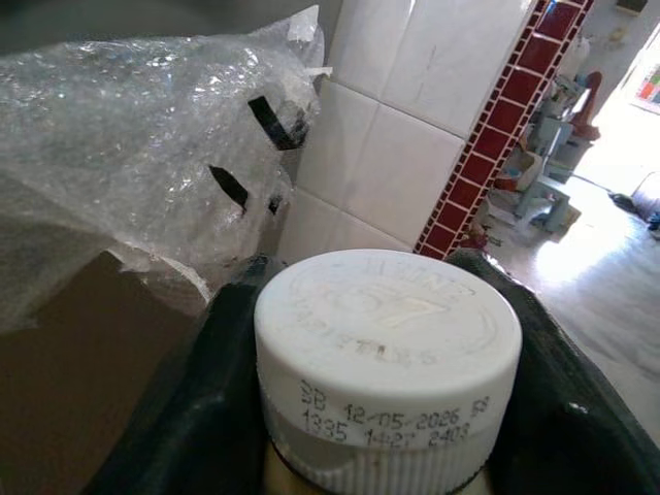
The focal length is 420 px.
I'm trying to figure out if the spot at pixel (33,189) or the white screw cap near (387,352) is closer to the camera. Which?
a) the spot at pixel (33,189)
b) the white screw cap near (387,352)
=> b) the white screw cap near (387,352)
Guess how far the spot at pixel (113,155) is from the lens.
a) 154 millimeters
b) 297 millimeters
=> b) 297 millimeters
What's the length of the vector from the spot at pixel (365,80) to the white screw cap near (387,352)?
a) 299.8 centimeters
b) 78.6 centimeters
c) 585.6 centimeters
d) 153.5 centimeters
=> b) 78.6 centimeters
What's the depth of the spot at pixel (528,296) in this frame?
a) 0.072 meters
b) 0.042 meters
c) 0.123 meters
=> a) 0.072 meters
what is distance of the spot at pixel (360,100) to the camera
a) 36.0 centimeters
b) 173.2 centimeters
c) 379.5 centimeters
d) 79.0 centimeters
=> d) 79.0 centimeters
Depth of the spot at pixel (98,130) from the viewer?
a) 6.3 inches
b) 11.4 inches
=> b) 11.4 inches
